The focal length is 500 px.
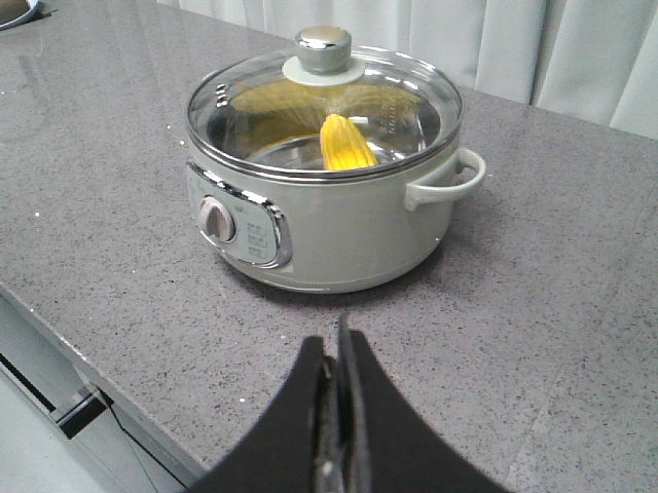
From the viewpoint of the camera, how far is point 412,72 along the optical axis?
0.485 m

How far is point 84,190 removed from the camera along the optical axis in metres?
0.587

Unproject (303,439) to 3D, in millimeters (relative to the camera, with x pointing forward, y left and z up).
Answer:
(73, 3, -29)

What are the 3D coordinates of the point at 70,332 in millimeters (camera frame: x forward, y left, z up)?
(428, 214, -82)

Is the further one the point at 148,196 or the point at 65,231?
the point at 148,196

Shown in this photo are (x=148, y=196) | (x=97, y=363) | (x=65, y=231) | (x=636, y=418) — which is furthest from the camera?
(x=148, y=196)

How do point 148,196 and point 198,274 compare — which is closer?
point 198,274

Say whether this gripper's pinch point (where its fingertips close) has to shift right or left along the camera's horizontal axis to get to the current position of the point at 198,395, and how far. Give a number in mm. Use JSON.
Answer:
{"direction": "left", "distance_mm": 98}

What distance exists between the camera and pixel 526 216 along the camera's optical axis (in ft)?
1.761

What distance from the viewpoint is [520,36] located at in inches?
26.63

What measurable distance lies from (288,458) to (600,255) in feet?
1.639

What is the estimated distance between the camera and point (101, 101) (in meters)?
0.759

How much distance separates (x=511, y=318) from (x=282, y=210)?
0.218 metres

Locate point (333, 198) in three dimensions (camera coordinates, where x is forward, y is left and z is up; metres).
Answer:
(0.364, -0.006, 0.026)

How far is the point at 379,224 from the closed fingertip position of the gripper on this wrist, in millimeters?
276

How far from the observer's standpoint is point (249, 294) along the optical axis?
45.9 cm

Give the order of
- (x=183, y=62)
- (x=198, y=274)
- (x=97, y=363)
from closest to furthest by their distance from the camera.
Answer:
(x=97, y=363)
(x=198, y=274)
(x=183, y=62)

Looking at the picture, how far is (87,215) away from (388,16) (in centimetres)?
52.9

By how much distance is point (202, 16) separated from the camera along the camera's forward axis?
104.6cm

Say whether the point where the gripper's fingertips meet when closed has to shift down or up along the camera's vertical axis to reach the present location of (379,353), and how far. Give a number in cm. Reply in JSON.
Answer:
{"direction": "down", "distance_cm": 6.4}

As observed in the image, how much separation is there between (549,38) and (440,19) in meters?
0.153

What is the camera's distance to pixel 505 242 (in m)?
0.505

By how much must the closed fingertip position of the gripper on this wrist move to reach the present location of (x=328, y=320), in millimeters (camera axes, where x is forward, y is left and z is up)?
(317, 1, -42)

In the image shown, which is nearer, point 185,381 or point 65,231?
point 185,381

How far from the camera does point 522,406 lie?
370mm
